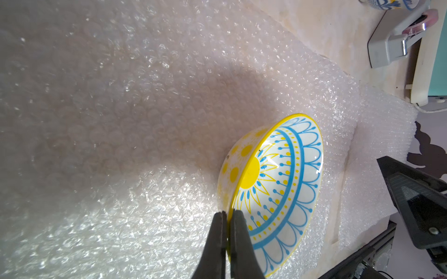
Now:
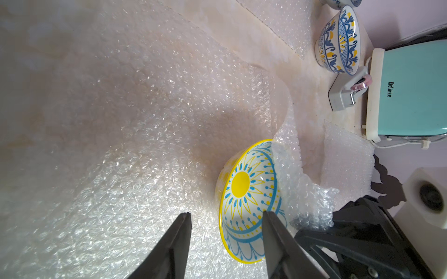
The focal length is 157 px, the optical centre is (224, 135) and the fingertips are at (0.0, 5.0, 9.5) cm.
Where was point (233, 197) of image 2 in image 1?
[241, 190]
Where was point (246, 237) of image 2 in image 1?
[258, 239]
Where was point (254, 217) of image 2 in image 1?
[265, 211]
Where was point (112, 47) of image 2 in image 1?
out of view
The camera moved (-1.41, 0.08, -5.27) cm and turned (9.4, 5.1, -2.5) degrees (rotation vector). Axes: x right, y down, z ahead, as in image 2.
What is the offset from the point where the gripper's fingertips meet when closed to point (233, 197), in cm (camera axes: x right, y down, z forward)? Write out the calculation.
Same point in image 1: (241, 190)
Lens distortion: small
Corrected for the turn = (241, 190) rotated by (-9.4, -5.1, 2.5) degrees = (225, 221)
Disparity in y = 221 - 197 = 24 px
Pixels from centre = 221 - 135 = 86 px
Depth = (focal length * move down - pixels from centre * move ahead) / disparity = (157 * 0.08 - 86 * (-5.27)) / 24 = (12.56 - (-453.22)) / 24 = 465.78 / 24 = 19.4 cm
Right of the camera ≈ 1.1 cm
Down from the camera ≈ 7.2 cm
Offset = (right, down, depth) - fingertips = (1.1, 7.2, 19.4) - (0.0, 5.0, 9.5) = (1.1, 2.2, 9.9) cm
Between the fingers? no
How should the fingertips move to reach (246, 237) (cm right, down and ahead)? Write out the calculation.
Same point in image 1: (258, 239)
Lens distortion: small
Corrected for the turn = (258, 239) rotated by (-9.4, -5.1, 2.5) degrees = (242, 280)
Disparity in y = 280 - 237 = 43 px
Pixels from centre = 280 - 135 = 145 px
Depth = (focal length * move down - pixels from centre * move ahead) / disparity = (157 * 0.08 - 145 * (-5.27)) / 43 = (12.56 - (-764.15)) / 43 = 776.71 / 43 = 18.1 cm
Right of the camera ≈ 2.6 cm
Down from the camera ≈ 11.0 cm
Offset = (right, down, depth) - fingertips = (2.6, 11.0, 18.1) - (0.0, 5.0, 9.5) = (2.6, 6.0, 8.6) cm
Between the fingers? no
